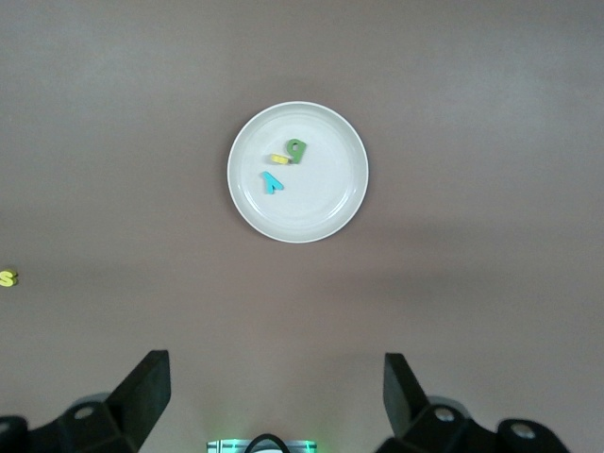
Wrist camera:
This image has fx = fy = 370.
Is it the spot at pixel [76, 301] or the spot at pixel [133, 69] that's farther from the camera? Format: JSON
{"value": "spot at pixel [76, 301]"}
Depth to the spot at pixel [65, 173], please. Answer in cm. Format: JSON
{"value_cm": 51.5}
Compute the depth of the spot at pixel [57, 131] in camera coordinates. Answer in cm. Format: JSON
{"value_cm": 50.1}
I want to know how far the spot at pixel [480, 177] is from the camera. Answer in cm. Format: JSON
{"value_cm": 55.5}
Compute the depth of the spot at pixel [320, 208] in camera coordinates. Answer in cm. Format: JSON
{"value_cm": 54.7}
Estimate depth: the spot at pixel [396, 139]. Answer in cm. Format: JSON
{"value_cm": 53.3}
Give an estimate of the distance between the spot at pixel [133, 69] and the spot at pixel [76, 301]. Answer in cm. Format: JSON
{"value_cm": 35.9}
